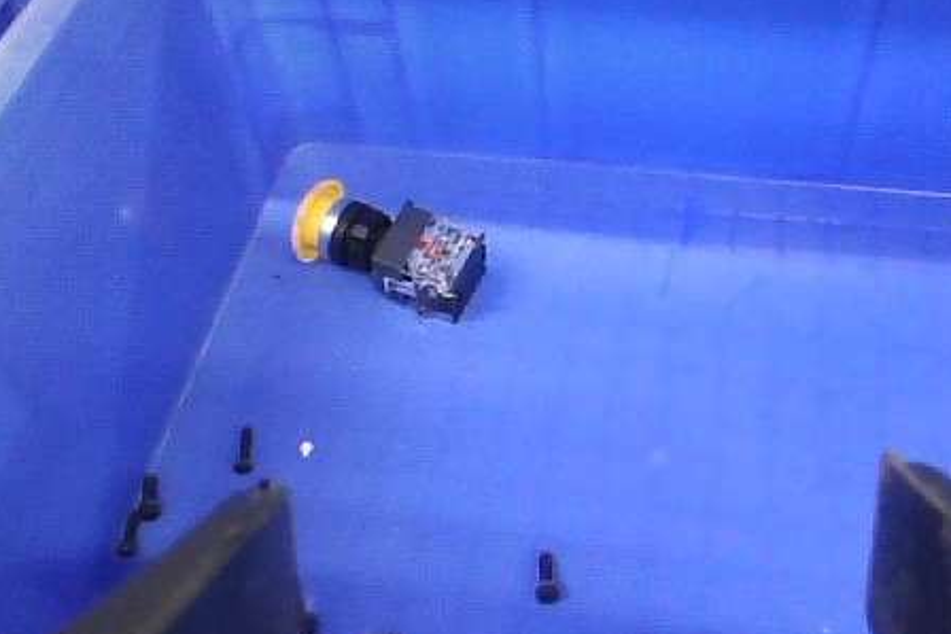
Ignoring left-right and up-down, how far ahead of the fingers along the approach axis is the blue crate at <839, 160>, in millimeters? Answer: Around 371 mm to go.
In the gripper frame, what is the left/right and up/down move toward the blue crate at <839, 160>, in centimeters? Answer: It's 12.1 cm right and 5.1 cm down.
